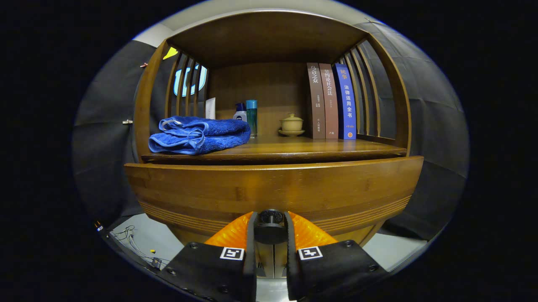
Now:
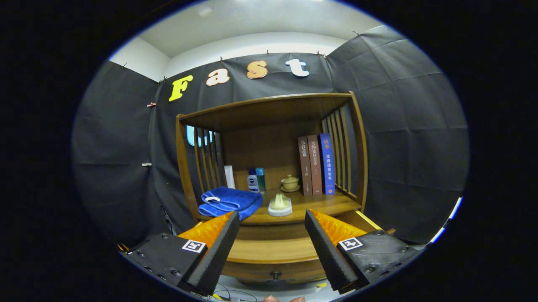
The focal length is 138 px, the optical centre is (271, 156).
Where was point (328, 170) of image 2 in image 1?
[347, 104]
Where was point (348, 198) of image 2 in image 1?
[379, 143]
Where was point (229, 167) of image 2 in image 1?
[212, 100]
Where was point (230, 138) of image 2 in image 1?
[220, 74]
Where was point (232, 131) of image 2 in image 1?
[223, 67]
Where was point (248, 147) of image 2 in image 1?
[240, 83]
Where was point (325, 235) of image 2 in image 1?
on the gripper
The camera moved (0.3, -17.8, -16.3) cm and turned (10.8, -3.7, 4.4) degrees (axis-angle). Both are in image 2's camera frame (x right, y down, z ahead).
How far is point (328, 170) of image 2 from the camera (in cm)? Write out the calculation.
Match in image 1: (347, 104)
Lens distortion: too large to triangulate
Estimated depth ≈ 48.3 cm
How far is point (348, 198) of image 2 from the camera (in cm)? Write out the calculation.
Match in image 1: (379, 143)
Lens distortion: too large to triangulate
Estimated depth ≈ 40.4 cm
